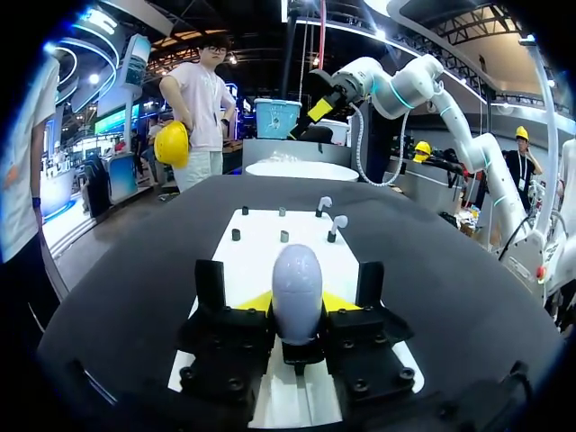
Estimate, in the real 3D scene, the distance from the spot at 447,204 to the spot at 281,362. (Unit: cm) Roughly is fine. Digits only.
228

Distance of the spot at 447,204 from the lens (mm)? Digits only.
1609

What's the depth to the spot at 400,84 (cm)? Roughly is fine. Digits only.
31

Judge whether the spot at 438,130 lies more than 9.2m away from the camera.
Nope

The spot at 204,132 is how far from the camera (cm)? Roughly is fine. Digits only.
80

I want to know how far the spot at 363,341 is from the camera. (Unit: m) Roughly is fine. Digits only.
0.06

